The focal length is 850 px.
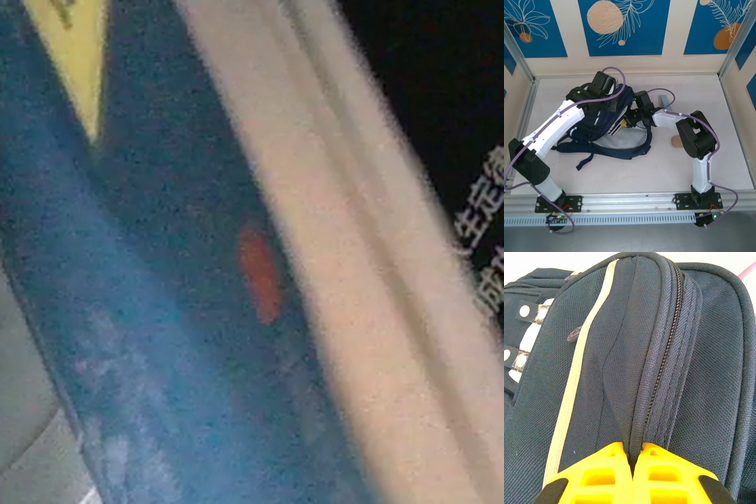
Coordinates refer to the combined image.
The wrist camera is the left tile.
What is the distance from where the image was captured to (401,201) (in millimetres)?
65

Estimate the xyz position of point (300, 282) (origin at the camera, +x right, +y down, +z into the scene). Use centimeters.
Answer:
(0.3, 0.2, 6.4)

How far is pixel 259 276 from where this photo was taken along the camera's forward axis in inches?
2.76

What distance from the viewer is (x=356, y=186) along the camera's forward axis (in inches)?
2.55

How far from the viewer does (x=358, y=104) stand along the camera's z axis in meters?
0.067

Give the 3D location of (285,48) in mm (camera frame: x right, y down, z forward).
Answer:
(2, -16, 67)

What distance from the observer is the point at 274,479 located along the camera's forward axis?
7.8 centimetres

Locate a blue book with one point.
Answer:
(140, 326)

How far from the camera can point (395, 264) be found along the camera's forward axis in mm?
63

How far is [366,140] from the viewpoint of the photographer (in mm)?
66

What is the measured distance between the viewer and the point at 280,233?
6.5cm
